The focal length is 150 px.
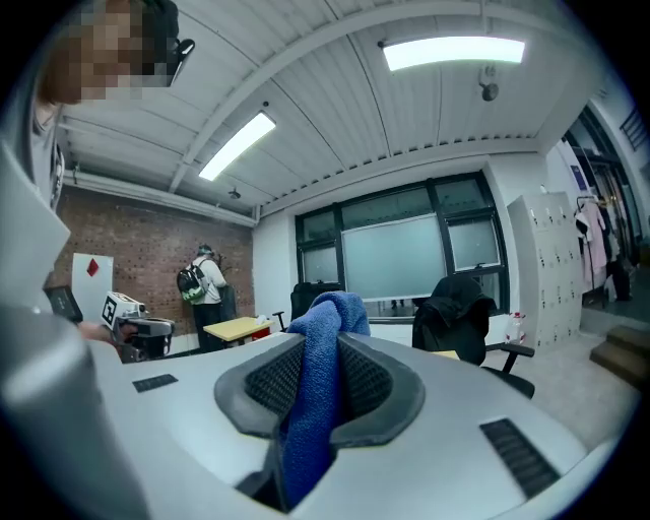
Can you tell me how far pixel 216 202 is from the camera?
9.581 feet

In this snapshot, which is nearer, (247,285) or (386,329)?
(386,329)

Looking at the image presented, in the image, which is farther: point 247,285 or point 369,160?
point 247,285

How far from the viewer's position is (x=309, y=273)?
3186 millimetres

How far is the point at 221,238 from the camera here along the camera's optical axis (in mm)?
2956

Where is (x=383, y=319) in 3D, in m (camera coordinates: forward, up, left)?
(2.455, -1.026, -1.085)

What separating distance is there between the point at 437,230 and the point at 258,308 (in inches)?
154.33

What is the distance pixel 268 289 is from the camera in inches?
128.25

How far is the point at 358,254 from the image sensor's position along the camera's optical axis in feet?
9.00

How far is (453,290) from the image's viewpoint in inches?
30.56

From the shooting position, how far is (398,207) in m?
2.49

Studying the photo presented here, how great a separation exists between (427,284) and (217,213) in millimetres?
3942

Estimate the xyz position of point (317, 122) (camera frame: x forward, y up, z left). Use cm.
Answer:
(144.6, 160.9, 3.6)

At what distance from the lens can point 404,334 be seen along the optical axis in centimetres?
195.2

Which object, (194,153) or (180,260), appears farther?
(180,260)

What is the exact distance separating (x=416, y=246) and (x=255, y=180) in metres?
2.97

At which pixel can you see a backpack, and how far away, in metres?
[202,280], 1.830 metres

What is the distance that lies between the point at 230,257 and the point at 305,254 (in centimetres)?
165.3

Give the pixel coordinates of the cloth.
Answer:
(315,386)
